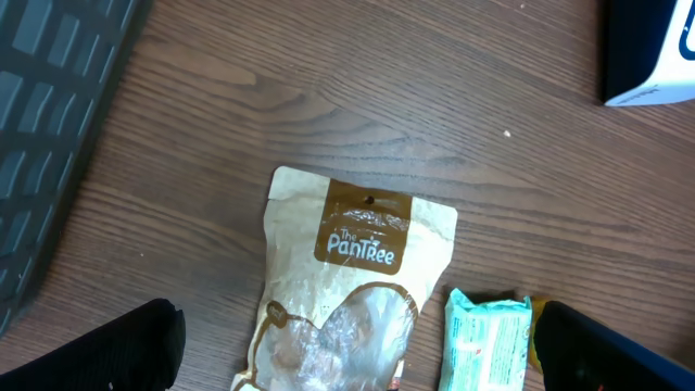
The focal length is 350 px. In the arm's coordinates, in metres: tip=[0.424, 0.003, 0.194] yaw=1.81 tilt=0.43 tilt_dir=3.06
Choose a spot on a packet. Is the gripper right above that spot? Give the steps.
Packet: at (489, 327)
Spot straight below the gripper: (314, 229)
Error right in the picture ≈ 0.144 m
Error up in the picture ≈ -0.081 m
Picture right, in the arm's axes = (cos(yaw), sin(yaw)) = (cos(1.81), sin(1.81)) = (-0.237, 0.972)
Picture up, in the arm's axes = (-sin(yaw), cos(yaw)) = (-0.972, -0.237)
Move = error right × picture right + error up × picture up = 0.144 × (-0.237, 0.972) + (-0.081) × (-0.972, -0.237) = (0.045, 0.159) m
Goal = tip + move = (0.424, 0.003) + (0.045, 0.159) = (0.469, 0.162) m
Length of the move = √(0.045² + 0.159²) = 0.165 m
Lined up (within 0.02 m)? 0.165 ≥ 0.02, so no
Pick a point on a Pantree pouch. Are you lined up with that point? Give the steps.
Pantree pouch: at (361, 240)
Spot straight below the gripper: (314, 229)
Error right in the picture ≈ 0.035 m
Error up in the picture ≈ -0.008 m
Picture right, in the arm's axes = (cos(yaw), sin(yaw)) = (cos(1.81), sin(1.81)) = (-0.237, 0.972)
Picture up, in the arm's axes = (-sin(yaw), cos(yaw)) = (-0.972, -0.237)
Move = error right × picture right + error up × picture up = 0.035 × (-0.237, 0.972) + (-0.008) × (-0.972, -0.237) = (-0.001, 0.036) m
Goal = tip + move = (0.424, 0.003) + (-0.001, 0.036) = (0.423, 0.039) m
Length of the move = √((-0.001)² + 0.036²) = 0.036 m
Lined up (within 0.02 m)? 0.036 ≥ 0.02, so no
